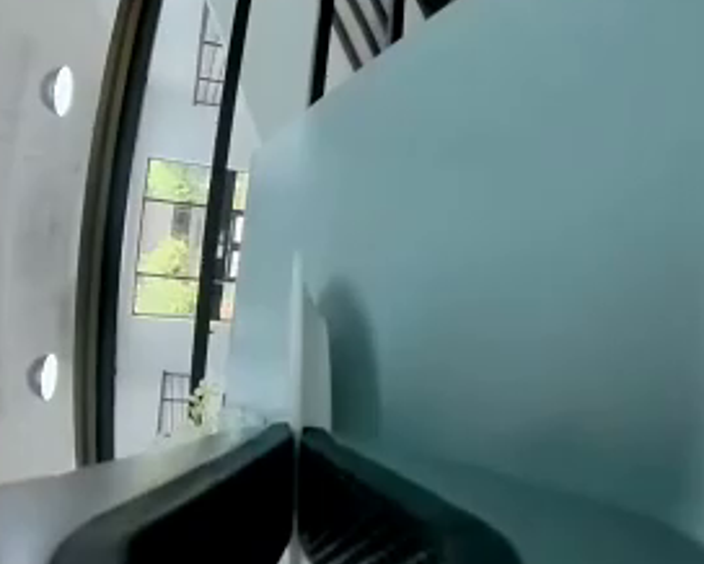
Input: depth from camera for the surface at (506, 71)
Use centimeters.
Output: 10.8
Input: Has the surface at (89, 332) got more than 44 cm of space between it and the camera? (Y/N)
Output: Y
Input: Is the camera closer to the surface at (516, 32) than to the surface at (412, 55)? (Y/N)
Output: Y
Input: Which sits in front relative to the camera, the surface at (521, 128) or the surface at (410, 159)?
Output: surface at (521, 128)
Input: Camera-to-surface at (622, 272) range, in centimeters?
Output: 7.9
